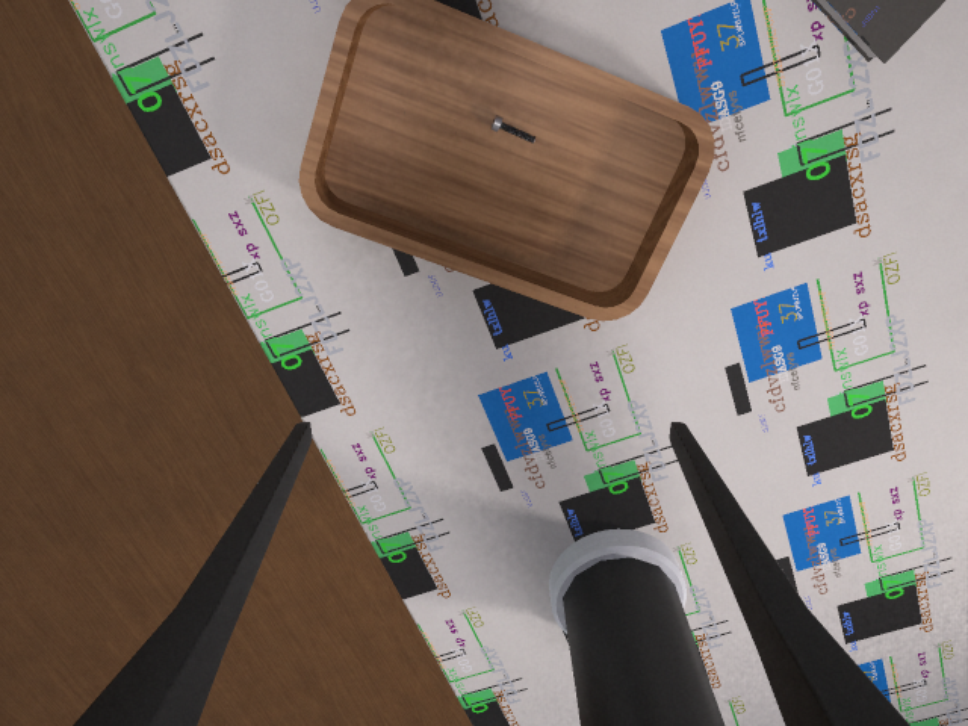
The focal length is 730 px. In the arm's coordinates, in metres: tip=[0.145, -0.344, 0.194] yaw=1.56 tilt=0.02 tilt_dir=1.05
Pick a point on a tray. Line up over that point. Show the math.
Tray: at (499, 188)
Spot straight below the gripper: (482, 206)
Error right in the picture ≈ 0.009 m
Error up in the picture ≈ 0.009 m
Picture right, in the arm's axes = (cos(yaw), sin(yaw)) = (cos(1.56), sin(1.56)) = (0.011, 1.000)
Picture up, in the arm's axes = (-sin(yaw), cos(yaw)) = (-1.000, 0.011)
Move = error right × picture right + error up × picture up = 0.009 × (0.011, 1.000) + 0.009 × (-1.000, 0.011) = (-0.009, 0.009) m
Target = tip + move = (0.145, -0.344) + (-0.009, 0.009) = (0.136, -0.335) m
Distance to move = √((-0.009)² + 0.009²) = 0.013 m
Lined up to begin with (within 0.02 m)? 0.013 < 0.02, so yes
